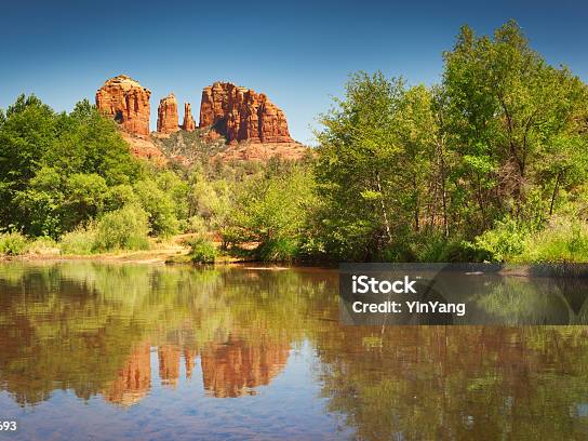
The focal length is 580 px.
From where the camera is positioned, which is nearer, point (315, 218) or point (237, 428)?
point (237, 428)

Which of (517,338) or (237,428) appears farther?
(517,338)

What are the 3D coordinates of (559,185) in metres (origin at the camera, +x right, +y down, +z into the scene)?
(12.27, -1.63, 27.00)

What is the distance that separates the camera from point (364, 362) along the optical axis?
10.0m

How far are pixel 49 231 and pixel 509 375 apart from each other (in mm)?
48127

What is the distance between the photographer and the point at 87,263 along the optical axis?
3979cm

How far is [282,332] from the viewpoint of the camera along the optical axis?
13287 mm

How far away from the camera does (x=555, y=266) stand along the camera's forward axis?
2148 cm

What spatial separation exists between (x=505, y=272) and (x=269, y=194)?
57.2ft

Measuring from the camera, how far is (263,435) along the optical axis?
21.6ft

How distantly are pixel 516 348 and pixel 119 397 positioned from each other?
7300 mm

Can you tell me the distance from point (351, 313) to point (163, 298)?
23.7 ft

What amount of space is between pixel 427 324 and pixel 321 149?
62.7 feet

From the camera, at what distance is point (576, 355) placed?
10494 mm

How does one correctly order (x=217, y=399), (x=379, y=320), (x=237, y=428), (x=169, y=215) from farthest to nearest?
(x=169, y=215) > (x=379, y=320) > (x=217, y=399) > (x=237, y=428)

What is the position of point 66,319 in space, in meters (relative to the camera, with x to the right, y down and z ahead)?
(-6.01, 2.61, 15.11)

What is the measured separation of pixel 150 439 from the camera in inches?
255

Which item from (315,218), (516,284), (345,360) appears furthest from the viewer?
(315,218)

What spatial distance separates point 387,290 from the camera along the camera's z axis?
21.9 meters

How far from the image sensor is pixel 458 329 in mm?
13189

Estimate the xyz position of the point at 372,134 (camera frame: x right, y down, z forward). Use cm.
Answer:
(397, -436, 2936)

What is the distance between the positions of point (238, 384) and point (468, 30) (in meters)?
22.0

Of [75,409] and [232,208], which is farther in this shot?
[232,208]
